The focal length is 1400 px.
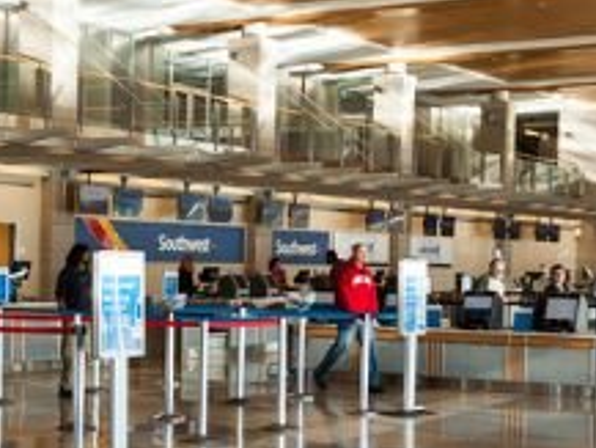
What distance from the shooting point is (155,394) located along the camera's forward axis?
51.2 feet

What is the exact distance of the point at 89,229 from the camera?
10.6m

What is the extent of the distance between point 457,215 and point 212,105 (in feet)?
56.8

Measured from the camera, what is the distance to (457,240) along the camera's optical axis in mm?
44199

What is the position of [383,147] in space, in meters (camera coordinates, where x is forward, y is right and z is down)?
(33.91, 1.90, -1.78)

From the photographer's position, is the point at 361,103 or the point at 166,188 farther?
the point at 361,103

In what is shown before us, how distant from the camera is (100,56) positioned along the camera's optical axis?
87.4ft

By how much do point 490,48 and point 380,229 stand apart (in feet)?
25.0

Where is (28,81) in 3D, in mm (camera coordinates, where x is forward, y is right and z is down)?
(23091, -4465, -2401)

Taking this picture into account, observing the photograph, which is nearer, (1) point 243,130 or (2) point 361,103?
(1) point 243,130

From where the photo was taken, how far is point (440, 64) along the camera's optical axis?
35.0m

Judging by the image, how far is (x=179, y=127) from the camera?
26627mm

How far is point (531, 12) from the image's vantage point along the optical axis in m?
27.9

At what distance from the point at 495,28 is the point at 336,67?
5.46 metres

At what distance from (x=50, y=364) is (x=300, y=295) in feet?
17.3

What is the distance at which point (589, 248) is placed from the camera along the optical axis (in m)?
52.8

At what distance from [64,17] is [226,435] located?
12674 millimetres

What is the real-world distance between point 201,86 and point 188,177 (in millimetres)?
4206

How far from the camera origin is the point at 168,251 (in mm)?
28519

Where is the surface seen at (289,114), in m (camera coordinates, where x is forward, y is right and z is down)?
(30.73, -0.24, -2.35)
